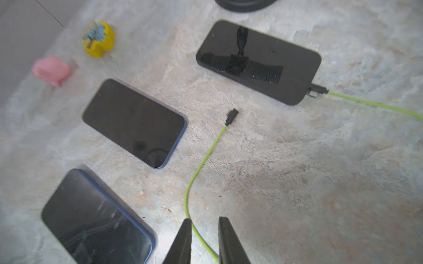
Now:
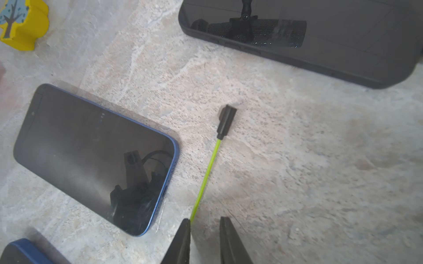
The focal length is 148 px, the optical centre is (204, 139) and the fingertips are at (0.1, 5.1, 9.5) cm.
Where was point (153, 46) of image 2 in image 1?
[178, 67]
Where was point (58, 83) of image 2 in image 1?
[115, 79]
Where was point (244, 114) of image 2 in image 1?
[224, 110]
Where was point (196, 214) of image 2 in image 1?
[191, 160]
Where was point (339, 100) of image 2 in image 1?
[272, 108]
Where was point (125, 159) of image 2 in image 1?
[155, 126]
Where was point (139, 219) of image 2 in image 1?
[160, 158]
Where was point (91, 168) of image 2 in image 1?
[133, 129]
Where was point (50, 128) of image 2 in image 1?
[110, 104]
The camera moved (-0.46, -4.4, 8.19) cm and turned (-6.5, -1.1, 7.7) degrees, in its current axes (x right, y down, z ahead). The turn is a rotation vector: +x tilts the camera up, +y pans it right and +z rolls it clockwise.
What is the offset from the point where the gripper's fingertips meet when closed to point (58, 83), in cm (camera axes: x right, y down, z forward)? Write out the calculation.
Same point in image 1: (115, 79)
Lens distortion: small
Without the rotation = (115, 79) rotated by (6.5, 1.1, -7.7) degrees = (106, 72)
Shift in x = 106 - 58 = 48 px
Pixels from centre = 106 - 204 = -98 px
Depth = (focal length * move right - pixels from centre * move ahead) / shift = (148 * (-0.46) - (-98) * 8.19) / 48 = (-68.08 - (-802.62)) / 48 = 734.54 / 48 = 15.3 cm
Right of the camera ≈ -15.1 cm
Down from the camera ≈ -5.5 cm
Offset = (right, down, depth) - fingertips = (-15.1, -5.5, 15.3) - (0.1, 5.1, 9.5) = (-15.2, -10.6, 5.8) cm
If I closed now, would that point be between the fingertips? no
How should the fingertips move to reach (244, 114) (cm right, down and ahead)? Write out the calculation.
Same point in image 1: (224, 110)
Lens distortion: small
Without the rotation = (224, 110) rotated by (6.5, 1.1, -7.7) degrees = (222, 89)
Shift in y = 89 - 114 = -25 px
Pixels from centre = 89 - 139 = -50 px
Depth = (focal length * move down - pixels from centre * move ahead) / shift = (148 * (-4.4) - (-50) * 8.19) / (-25) = (-651.2 - (-409.5)) / (-25) = -241.7 / (-25) = 9.7 cm
Right of the camera = (x - centre x) * depth / focal length = (244 - 204) * 9.7 / 148 = 2.6 cm
Down from the camera = (y - centre y) * depth / focal length = (114 - 139) * 9.7 / 148 = -1.6 cm
Offset = (right, down, depth) - fingertips = (2.6, -1.6, 9.7) - (0.1, 5.1, 9.5) = (2.5, -6.7, 0.2) cm
If I closed now, would that point be between the fingertips? no
